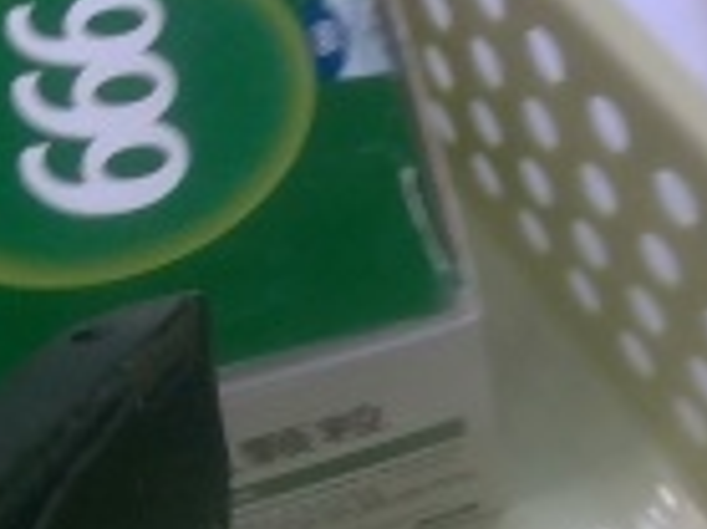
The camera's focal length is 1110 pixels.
The distance from the camera to the green box located at [134, 175] minus the distance to the spot at [104, 409] comes out to 2.6 in.
The camera sees the spot at [495, 68] at a depth of 7.0 in.
From the viewpoint of this photo, the spot at [307, 297] is 5.2 in away.
Ranking the spot at [414, 307] and the spot at [623, 490] by depth, the farther comes out as the spot at [623, 490].
Comparing how far the spot at [495, 114] and the spot at [445, 434] are from the camera, the nearer is the spot at [445, 434].
The straight-line distance between the green box located at [134, 175] and the spot at [623, 490] is 4.0 in.
